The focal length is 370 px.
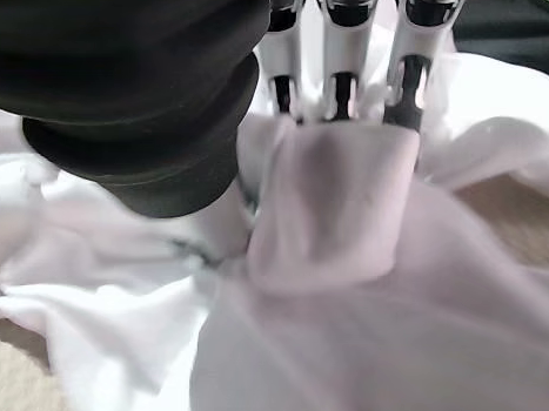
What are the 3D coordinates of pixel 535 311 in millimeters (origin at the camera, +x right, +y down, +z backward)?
(55, 22, -77)

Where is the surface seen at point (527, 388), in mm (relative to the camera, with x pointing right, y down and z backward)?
(49, 35, -71)

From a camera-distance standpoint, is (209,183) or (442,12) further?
(442,12)

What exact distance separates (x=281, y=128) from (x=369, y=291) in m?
0.05

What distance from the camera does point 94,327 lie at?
9.3 cm

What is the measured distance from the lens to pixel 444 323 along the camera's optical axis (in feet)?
0.27

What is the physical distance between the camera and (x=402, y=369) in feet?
0.26

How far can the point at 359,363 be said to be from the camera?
8.1 centimetres

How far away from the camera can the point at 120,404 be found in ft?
0.28

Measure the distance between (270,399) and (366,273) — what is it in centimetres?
3.5

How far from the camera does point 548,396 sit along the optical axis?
2.74 inches

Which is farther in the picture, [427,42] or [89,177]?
[427,42]

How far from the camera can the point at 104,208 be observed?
0.11 m

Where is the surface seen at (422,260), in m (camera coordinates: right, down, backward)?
(0.036, 0.013, -0.090)

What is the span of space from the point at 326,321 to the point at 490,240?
0.04 meters

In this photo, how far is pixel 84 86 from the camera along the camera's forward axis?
45mm

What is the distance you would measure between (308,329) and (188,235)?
40 millimetres

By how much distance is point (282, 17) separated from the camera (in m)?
0.12

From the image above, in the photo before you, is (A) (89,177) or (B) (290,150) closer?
(A) (89,177)

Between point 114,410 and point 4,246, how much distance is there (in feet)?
0.20

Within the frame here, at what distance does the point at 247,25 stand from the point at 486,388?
7.9cm
